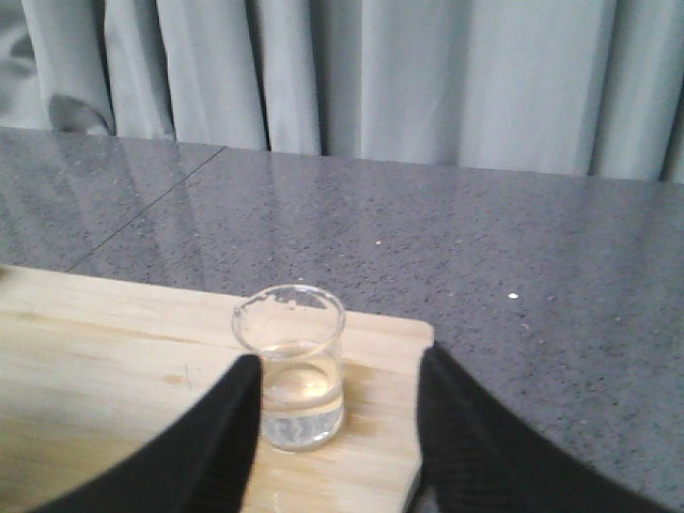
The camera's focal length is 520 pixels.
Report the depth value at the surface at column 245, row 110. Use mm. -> 622 mm
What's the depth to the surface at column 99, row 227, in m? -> 0.46 m
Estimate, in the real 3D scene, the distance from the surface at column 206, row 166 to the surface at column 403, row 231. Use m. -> 0.26 m
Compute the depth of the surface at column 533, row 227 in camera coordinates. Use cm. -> 47 cm
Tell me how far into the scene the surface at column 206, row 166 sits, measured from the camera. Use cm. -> 59 cm
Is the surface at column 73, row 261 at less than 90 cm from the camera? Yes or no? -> Yes
